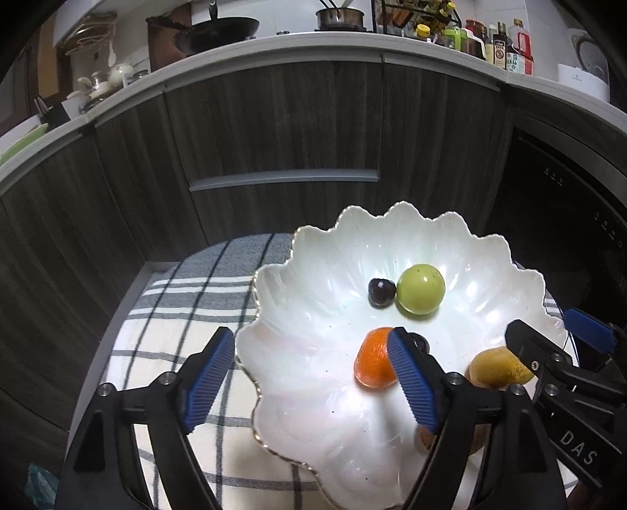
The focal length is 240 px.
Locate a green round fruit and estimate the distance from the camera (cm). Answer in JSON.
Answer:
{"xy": [421, 288], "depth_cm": 20.0}

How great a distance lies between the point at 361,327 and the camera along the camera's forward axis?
0.222 metres

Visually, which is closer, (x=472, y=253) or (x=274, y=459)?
(x=274, y=459)

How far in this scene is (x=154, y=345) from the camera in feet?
0.710

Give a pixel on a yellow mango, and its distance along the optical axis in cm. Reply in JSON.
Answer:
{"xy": [497, 366], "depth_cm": 13.1}

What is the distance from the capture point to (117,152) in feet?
1.842

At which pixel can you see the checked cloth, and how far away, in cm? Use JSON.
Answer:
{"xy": [187, 298], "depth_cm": 26.4}

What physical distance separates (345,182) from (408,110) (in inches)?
10.86

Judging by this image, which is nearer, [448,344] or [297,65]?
[448,344]

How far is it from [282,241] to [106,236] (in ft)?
2.707

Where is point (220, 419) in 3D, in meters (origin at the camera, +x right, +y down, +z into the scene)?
(-0.076, 0.130, 0.165)

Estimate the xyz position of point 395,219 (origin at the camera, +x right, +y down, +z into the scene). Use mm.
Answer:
(95, -52, 255)

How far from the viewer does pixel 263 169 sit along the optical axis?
64.3 cm

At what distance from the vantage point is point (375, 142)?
22.25 inches

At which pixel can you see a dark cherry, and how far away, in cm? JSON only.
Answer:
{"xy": [378, 292], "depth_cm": 22.3}

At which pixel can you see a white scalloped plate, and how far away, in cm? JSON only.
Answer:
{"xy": [297, 352], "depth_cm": 18.9}

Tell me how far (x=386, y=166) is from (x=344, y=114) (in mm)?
187

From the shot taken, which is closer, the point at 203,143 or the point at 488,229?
the point at 203,143

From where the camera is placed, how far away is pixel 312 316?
218mm

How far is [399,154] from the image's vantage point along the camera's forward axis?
1.894ft

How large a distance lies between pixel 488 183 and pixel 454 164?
0.493ft

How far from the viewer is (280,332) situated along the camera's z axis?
0.186 meters
